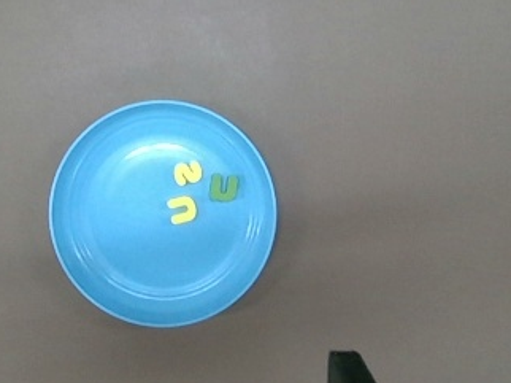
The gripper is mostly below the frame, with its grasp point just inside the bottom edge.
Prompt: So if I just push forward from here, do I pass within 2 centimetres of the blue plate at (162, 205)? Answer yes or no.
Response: no

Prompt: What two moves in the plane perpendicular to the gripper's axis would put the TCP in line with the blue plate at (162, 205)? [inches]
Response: The gripper should go 0.5 inches to the left and 1.5 inches down.

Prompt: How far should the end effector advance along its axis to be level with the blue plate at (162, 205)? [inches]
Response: Still 15.2 inches.

